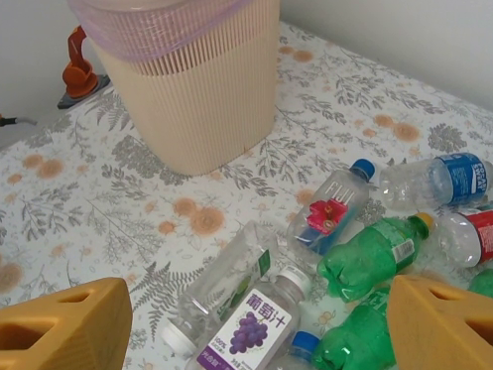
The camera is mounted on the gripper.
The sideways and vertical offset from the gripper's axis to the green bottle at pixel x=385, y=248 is 6 in to the right and 8 in down.
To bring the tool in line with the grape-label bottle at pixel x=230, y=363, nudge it left.
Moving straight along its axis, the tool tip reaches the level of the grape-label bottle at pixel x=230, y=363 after 7 in.
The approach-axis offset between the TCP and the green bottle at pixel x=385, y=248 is 11 in.
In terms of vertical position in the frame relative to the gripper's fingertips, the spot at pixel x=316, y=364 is further down.
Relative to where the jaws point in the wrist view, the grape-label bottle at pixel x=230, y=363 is 11 in down.
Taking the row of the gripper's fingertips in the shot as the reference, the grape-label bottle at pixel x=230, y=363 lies below it.
